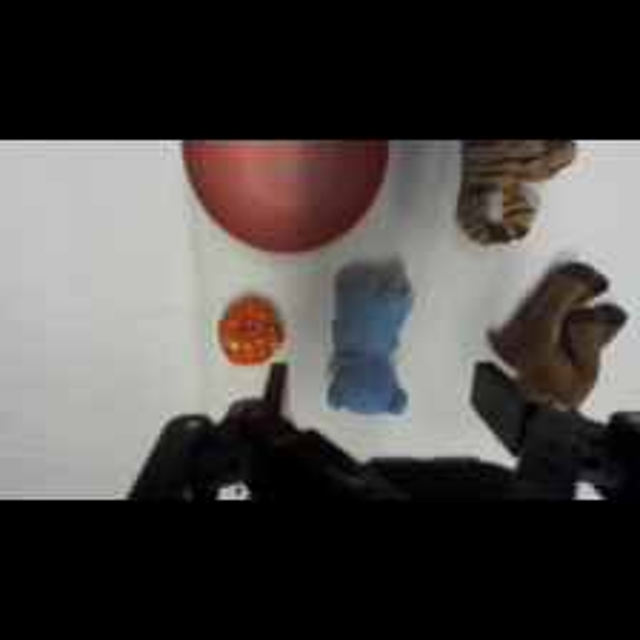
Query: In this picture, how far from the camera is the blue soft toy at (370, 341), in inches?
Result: 13.8 inches.
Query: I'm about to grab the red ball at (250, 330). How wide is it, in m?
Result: 0.063 metres.
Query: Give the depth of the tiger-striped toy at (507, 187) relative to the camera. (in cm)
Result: 30.2 centimetres.
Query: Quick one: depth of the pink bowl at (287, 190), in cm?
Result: 34.6 centimetres.
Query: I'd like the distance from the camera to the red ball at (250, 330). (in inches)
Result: 13.9 inches.
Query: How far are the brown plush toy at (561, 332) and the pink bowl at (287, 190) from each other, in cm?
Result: 32.9 centimetres.
